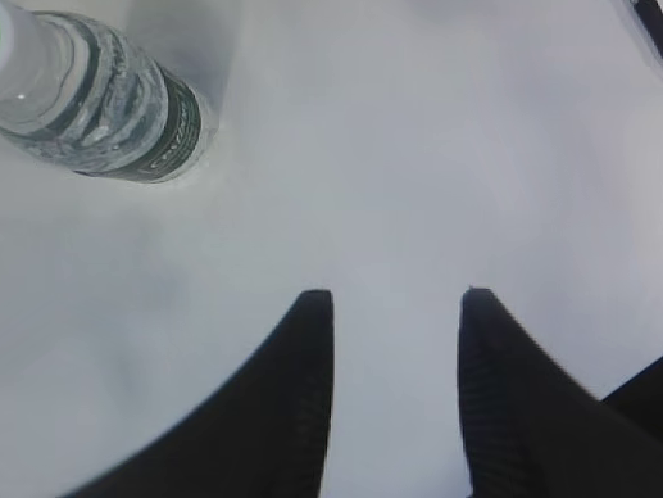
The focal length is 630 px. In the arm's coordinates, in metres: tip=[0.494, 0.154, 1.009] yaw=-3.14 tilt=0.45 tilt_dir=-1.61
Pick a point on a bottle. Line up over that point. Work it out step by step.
Bottle: pixel (73, 94)
Going straight down, the gripper lands at: (382, 258)
Gap right in the image ≈ -0.111 m
Gap up in the image ≈ 0.065 m
Image right, in the arm's axes = (cos(yaw), sin(yaw)) = (cos(-3.14), sin(-3.14)) = (-1.000, -0.002)
Image up, in the arm's axes = (-sin(yaw), cos(yaw)) = (0.002, -1.000)
Move = gap right × image right + gap up × image up = -0.111 × (-1.000, -0.002) + 0.065 × (0.002, -1.000) = (0.111, -0.065) m
Goal = tip + move = (0.494, 0.154) + (0.111, -0.065) = (0.605, 0.089) m
Length of the move = √(0.111² + (-0.065)²) = 0.129 m
Already lined up (within 0.02 m)? 0.129 ≥ 0.02, so no
